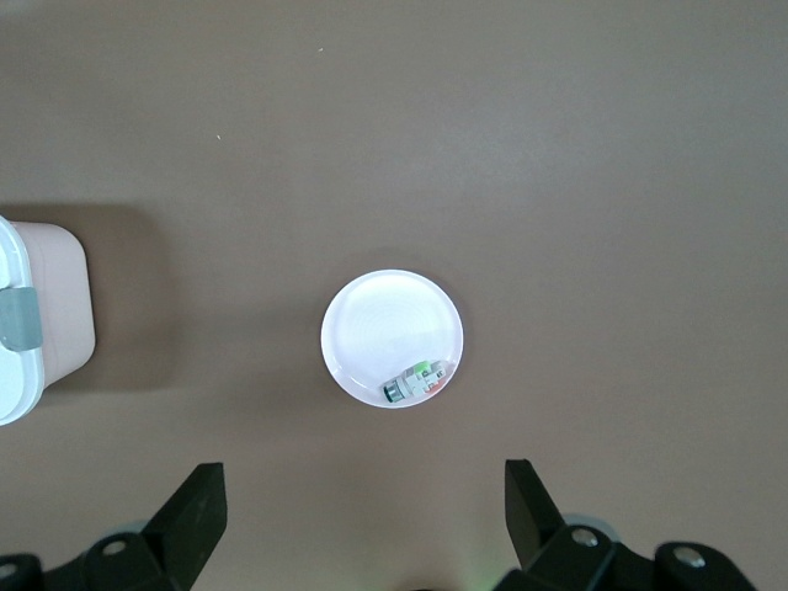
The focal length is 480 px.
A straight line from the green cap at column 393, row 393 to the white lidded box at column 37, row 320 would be 406 mm long.
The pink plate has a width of 187 mm.
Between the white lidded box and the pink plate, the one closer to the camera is the white lidded box.
